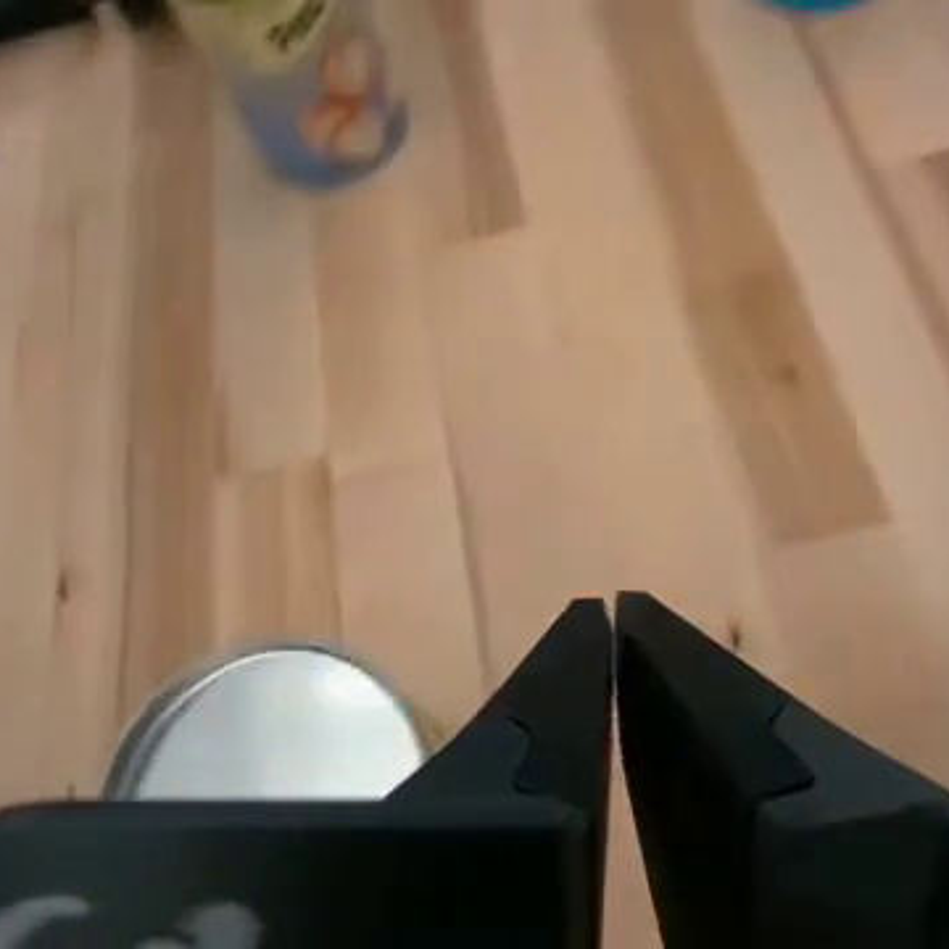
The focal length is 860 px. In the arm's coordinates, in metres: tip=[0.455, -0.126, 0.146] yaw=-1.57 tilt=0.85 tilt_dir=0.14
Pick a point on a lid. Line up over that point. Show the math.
Lid: pixel (283, 726)
Spot straight below the gripper: (647, 800)
Offset right in the image ~ -0.110 m
Offset up in the image ~ 0.022 m
Image right, in the arm's axes = (cos(yaw), sin(yaw)) = (cos(-1.57), sin(-1.57)) = (0.001, -1.000)
Image up, in the arm's axes = (-sin(yaw), cos(yaw)) = (1.000, 0.001)
Move = offset right * image right + offset up * image up = -0.110 * (0.001, -1.000) + 0.022 * (1.000, 0.001) = (0.022, 0.110) m
Target = tip + move = (0.455, -0.126) + (0.022, 0.110) = (0.477, -0.016) m
Distance to move = sqrt(0.022**2 + 0.110**2) = 0.112 m
Lined up before moving (within 0.02 m)? 0.112 >= 0.02, so no
